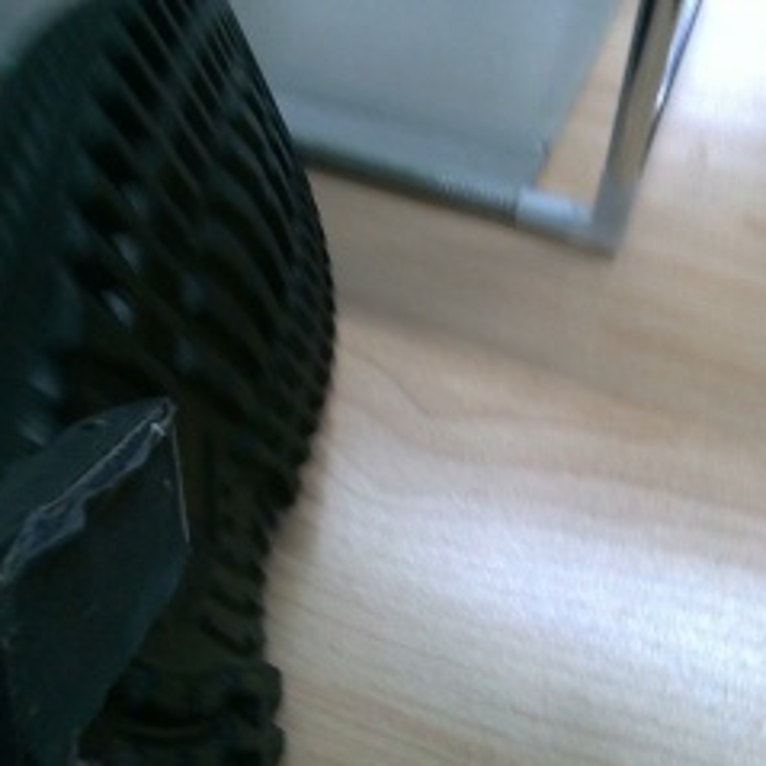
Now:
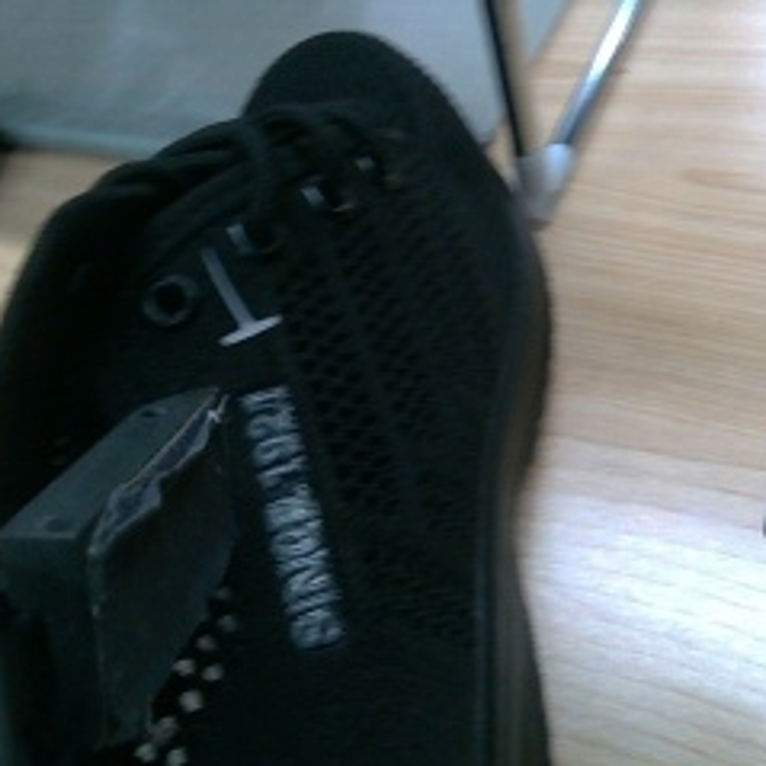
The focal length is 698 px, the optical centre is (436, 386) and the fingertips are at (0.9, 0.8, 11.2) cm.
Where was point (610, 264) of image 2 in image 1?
[680, 305]
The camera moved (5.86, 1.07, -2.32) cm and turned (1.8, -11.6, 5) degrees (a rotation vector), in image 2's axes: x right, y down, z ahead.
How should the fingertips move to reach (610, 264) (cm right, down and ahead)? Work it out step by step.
Match in image 1: (680, 305)
Lens distortion: small
Without the rotation = (680, 305) rotated by (-1.8, 11.6, -5) degrees = (843, 291)
Disparity in x = 843 - 610 = 233 px
Pixels from centre = 843 - 436 = 407 px
Depth = (focal length × move right - pixels from centre × move ahead) / disparity = (698 × 5.86 - 407 × (-2.32)) / 233 = (4090.28 - (-944.24)) / 233 = 5034.52 / 233 = 21.6 cm
Right of the camera = (x - centre x) × depth / focal length = (610 - 436) × 21.6 / 698 = 5.4 cm
Down from the camera = (y - centre y) × depth / focal length = (264 - 386) × 21.6 / 698 = -3.8 cm
Offset = (right, down, depth) - fingertips = (5.4, -3.8, 21.6) - (0.9, 0.8, 11.2) = (4.5, -4.6, 10.4) cm
Between the fingers? no
